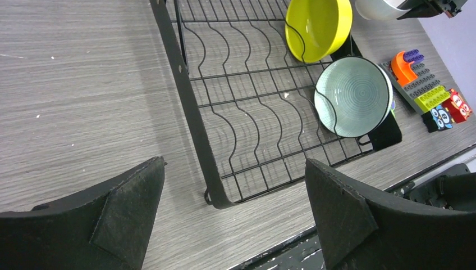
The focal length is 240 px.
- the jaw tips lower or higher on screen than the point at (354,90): lower
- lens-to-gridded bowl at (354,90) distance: 35.0 centimeters
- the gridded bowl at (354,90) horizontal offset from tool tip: 17.2 centimeters right
